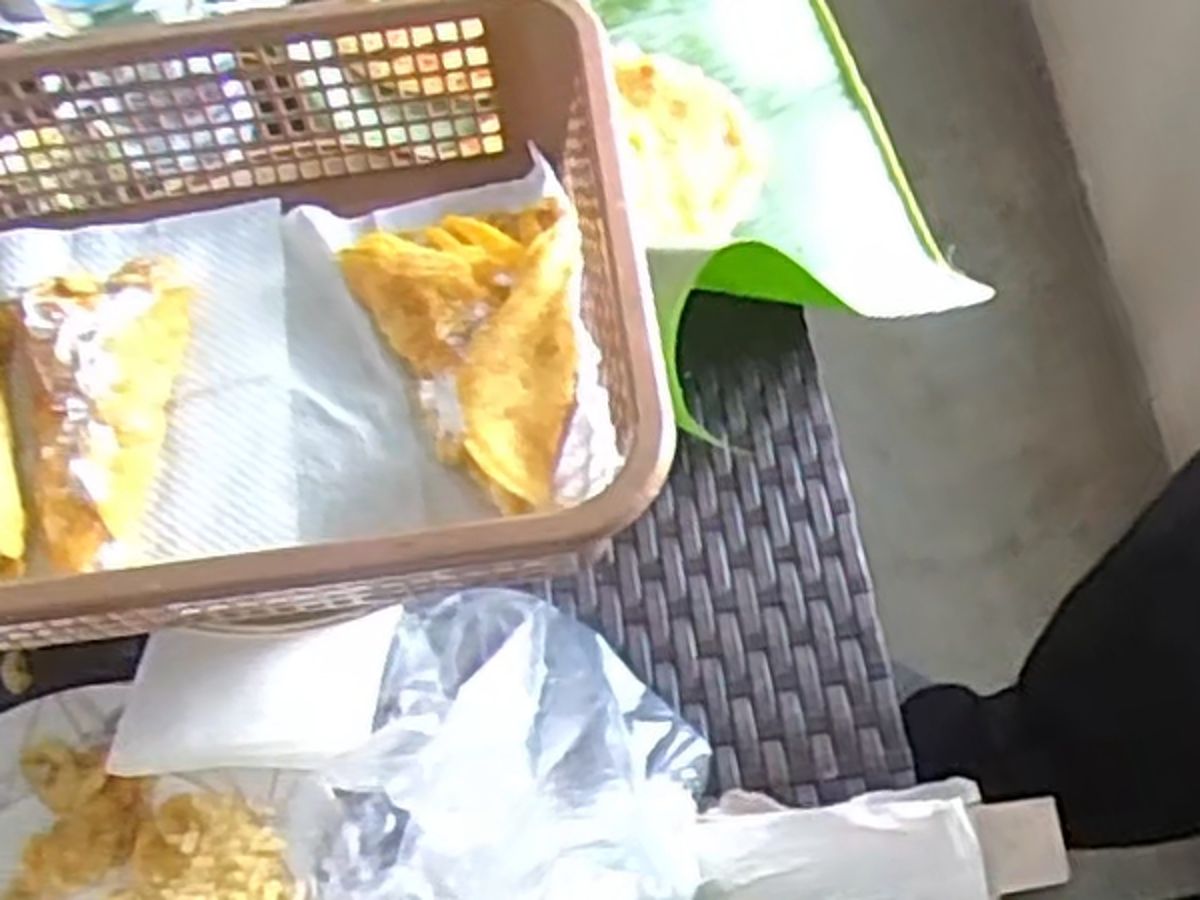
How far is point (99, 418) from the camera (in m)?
0.505
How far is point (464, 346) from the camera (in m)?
0.505
